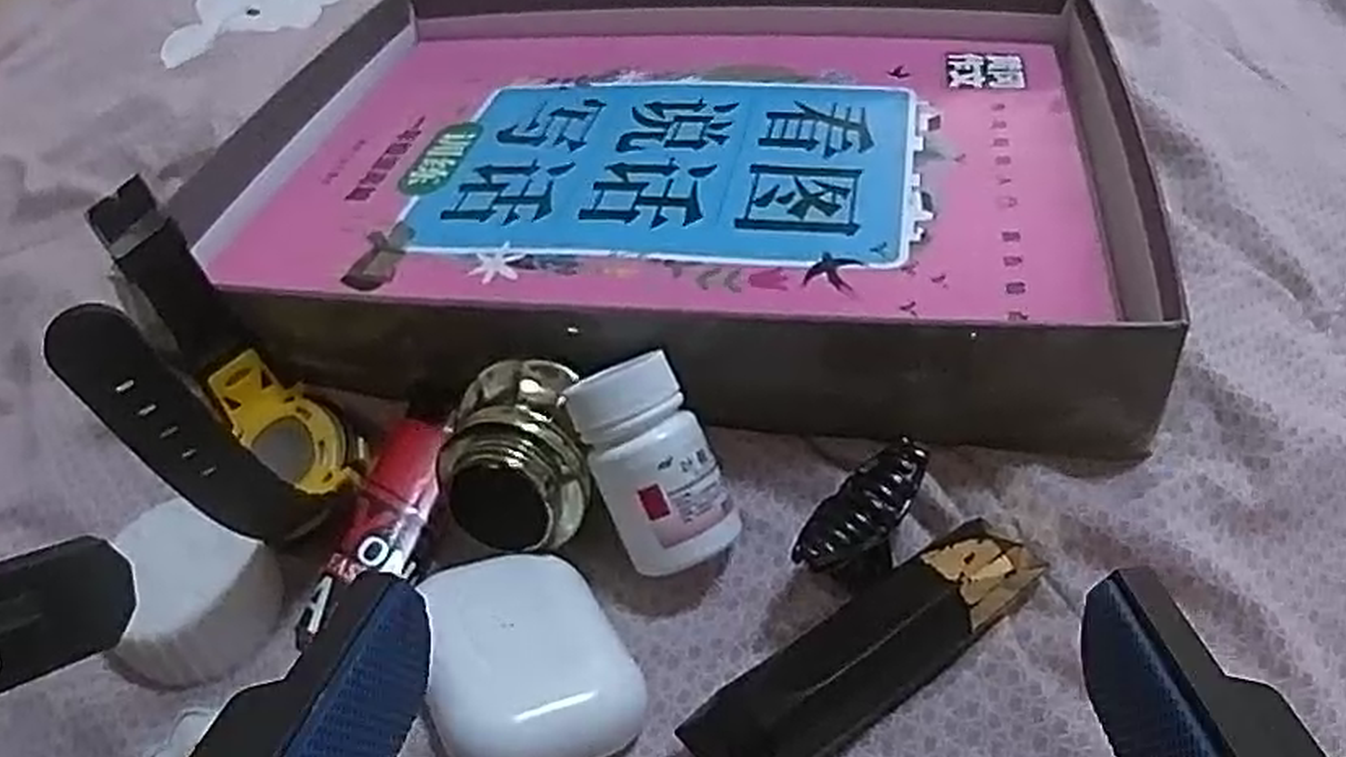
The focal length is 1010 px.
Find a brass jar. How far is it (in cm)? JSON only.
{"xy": [512, 452], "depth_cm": 21.6}
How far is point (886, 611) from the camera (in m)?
0.196
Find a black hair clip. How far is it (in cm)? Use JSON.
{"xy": [860, 502], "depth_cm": 21.4}
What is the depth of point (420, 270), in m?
0.299
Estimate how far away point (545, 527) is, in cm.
21.6
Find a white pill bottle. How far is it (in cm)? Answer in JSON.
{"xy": [659, 478], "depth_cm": 21.3}
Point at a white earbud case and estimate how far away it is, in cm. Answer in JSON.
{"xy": [529, 663], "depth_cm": 18.9}
